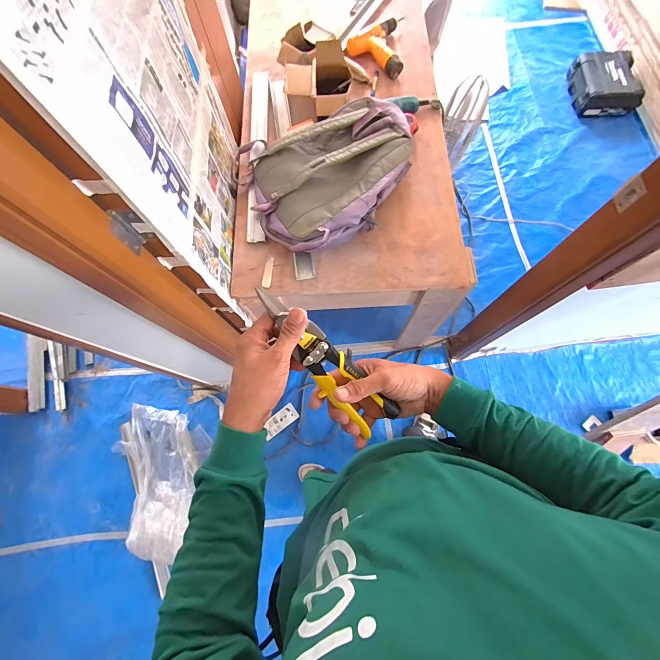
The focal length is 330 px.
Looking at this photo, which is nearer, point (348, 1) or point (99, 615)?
point (348, 1)

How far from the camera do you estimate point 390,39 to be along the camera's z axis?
3.399 feet

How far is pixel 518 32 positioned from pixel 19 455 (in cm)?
326.0

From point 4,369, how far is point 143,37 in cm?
159.4

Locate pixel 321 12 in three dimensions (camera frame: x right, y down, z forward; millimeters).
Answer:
(-28, -1066, 1103)

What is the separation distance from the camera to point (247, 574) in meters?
0.354

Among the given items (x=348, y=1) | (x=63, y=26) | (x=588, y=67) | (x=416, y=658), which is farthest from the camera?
(x=588, y=67)

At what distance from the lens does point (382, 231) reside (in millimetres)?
868

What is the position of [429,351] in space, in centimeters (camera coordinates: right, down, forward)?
(44.2, 9.6, 146.3)

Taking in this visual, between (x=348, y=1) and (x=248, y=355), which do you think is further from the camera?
(x=348, y=1)

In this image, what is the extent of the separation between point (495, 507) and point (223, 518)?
0.868 feet

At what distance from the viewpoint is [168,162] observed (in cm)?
55.7

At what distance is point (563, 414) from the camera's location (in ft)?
4.405

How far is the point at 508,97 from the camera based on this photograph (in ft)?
5.945

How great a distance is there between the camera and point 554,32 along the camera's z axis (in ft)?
6.150

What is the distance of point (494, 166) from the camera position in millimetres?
1714

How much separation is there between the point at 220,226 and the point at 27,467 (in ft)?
4.668

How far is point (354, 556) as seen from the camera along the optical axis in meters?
0.308

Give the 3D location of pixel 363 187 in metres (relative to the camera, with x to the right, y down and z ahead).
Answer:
(0.081, -0.348, 0.800)

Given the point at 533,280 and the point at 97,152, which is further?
the point at 533,280

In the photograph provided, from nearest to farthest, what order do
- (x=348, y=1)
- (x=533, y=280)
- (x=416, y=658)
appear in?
(x=416, y=658) → (x=533, y=280) → (x=348, y=1)

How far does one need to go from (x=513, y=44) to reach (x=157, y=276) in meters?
2.383

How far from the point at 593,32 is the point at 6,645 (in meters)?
3.993
